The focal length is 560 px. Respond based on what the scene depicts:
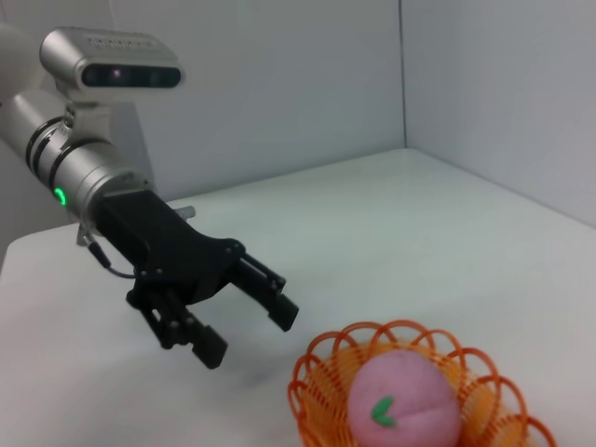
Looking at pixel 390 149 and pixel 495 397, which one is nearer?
pixel 495 397

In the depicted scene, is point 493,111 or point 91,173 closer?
point 91,173

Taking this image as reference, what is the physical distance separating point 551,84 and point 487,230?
0.505 feet

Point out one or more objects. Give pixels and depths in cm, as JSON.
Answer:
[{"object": "basket", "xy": [321, 372], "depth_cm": 35.9}]

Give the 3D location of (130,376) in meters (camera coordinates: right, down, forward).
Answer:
(-0.132, 0.116, 0.432)

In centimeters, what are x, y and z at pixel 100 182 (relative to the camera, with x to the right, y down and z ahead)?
(-14.0, -3.0, 39.1)

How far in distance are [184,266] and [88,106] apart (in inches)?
5.51

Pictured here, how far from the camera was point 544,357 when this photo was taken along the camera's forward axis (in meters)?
0.395

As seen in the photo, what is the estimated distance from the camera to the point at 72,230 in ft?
2.390

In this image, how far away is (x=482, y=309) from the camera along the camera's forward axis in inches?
17.97

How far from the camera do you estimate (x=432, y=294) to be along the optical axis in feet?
1.595

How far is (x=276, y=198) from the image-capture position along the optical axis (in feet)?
2.446

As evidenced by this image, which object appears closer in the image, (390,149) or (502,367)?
(502,367)

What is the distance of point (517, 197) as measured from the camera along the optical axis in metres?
0.649

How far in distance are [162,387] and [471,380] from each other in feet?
0.719

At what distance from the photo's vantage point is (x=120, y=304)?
0.536 meters

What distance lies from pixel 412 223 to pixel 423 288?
13.6cm

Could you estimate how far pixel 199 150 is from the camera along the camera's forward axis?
0.800 metres
